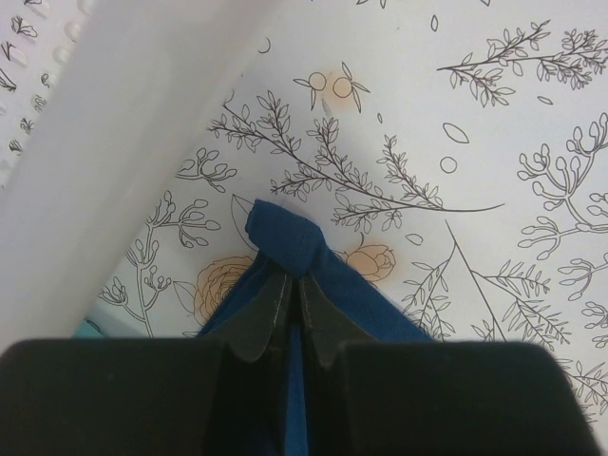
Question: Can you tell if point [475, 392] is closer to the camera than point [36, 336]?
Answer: yes

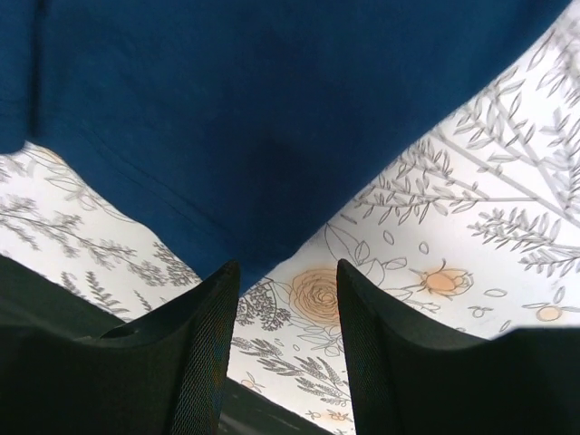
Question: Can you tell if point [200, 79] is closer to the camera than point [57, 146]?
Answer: yes

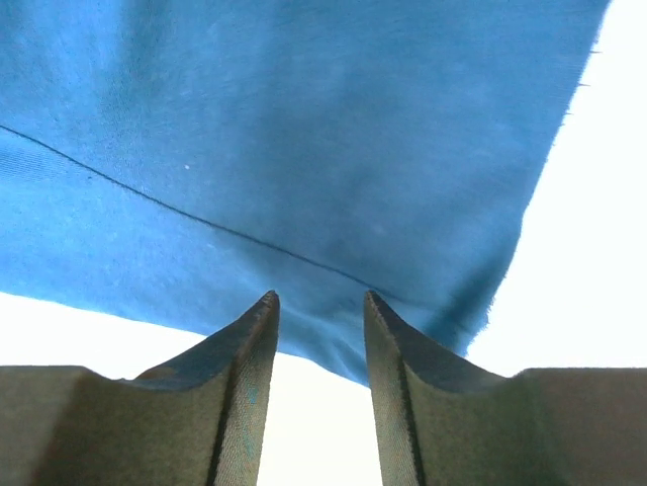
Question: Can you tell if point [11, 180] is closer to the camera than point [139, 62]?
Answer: no

